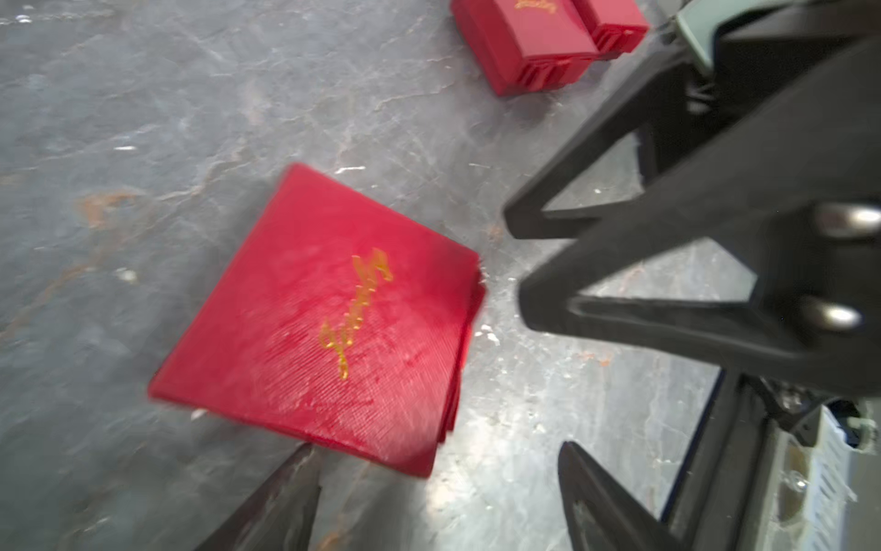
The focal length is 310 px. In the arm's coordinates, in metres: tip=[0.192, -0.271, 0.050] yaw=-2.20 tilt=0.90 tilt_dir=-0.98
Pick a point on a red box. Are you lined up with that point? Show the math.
Red box: pixel (329, 328)
Where the gripper would land if it went straight down: (429, 449)
Offset right in the image ≈ -0.035 m
Offset up in the image ≈ 0.035 m
Image right, in the arm's axes = (cos(yaw), sin(yaw)) = (cos(-2.20), sin(-2.20)) = (-0.589, -0.808)
Image up, in the arm's axes = (-sin(yaw), cos(yaw)) = (0.808, -0.589)
Move = offset right × image right + offset up × image up = -0.035 × (-0.589, -0.808) + 0.035 × (0.808, -0.589) = (0.049, 0.008) m
Target = tip + move = (0.192, -0.271) + (0.049, 0.008) = (0.241, -0.263) m
Length of the move = √(0.049² + 0.008²) = 0.050 m
Lined up (within 0.02 m)? 0.050 ≥ 0.02, so no
